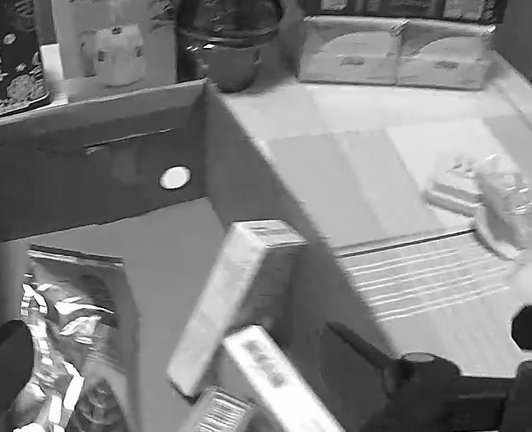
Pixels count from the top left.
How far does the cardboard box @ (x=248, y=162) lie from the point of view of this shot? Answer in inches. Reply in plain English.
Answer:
The cardboard box @ (x=248, y=162) sits 15.6 inches from the camera.
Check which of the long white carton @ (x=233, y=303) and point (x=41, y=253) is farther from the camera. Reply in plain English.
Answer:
Of the pair the long white carton @ (x=233, y=303) and point (x=41, y=253), the one farther out is point (x=41, y=253).
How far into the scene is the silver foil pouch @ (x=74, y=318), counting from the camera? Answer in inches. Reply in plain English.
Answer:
The camera sees the silver foil pouch @ (x=74, y=318) at a depth of 14.2 inches.
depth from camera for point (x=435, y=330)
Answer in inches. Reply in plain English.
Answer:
The range from the camera to point (x=435, y=330) is 17.2 inches.
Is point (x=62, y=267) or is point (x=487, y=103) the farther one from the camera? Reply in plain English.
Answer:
Of the pair point (x=62, y=267) and point (x=487, y=103), the one farther out is point (x=487, y=103).
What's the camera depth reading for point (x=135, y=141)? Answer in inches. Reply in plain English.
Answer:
From where the picture was taken, point (x=135, y=141) is about 17.4 inches away.
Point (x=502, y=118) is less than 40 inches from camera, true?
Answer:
yes
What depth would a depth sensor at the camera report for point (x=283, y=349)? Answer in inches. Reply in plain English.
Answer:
From where the picture was taken, point (x=283, y=349) is about 15.4 inches away.
